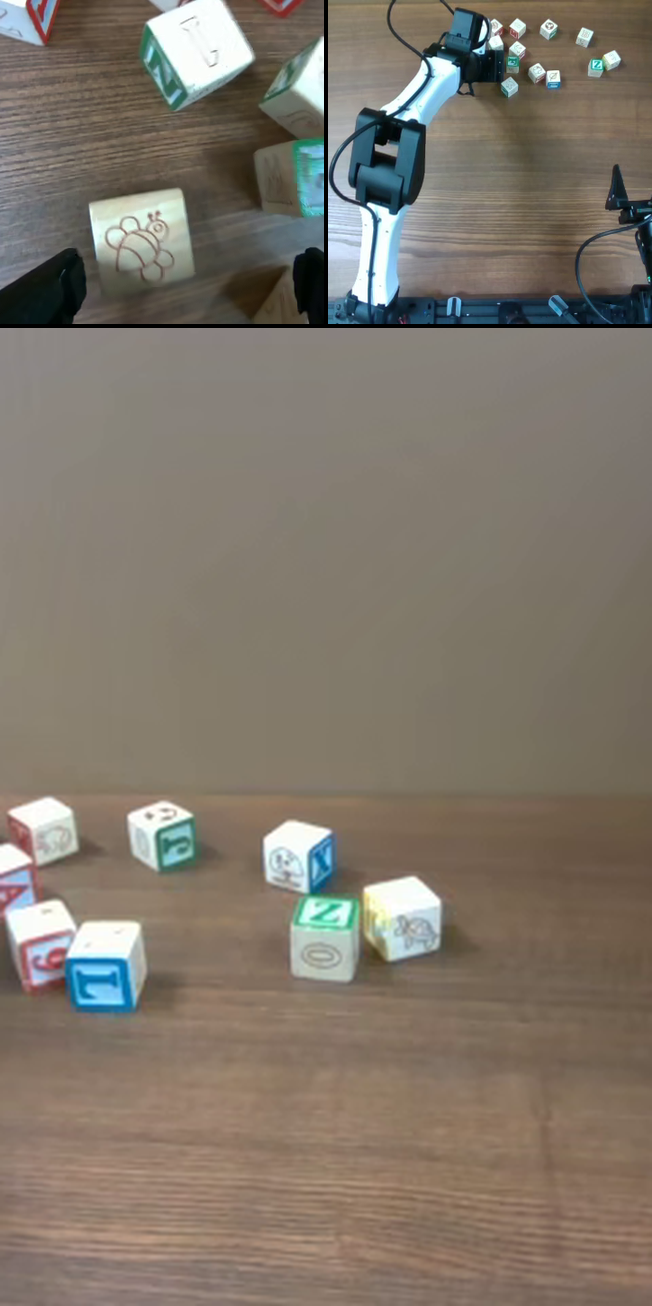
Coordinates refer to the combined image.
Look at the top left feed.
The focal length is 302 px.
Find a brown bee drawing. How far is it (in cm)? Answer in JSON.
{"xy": [140, 242], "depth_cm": 9.8}
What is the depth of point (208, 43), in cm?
11.2
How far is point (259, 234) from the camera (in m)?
0.14
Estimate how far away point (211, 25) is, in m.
0.11
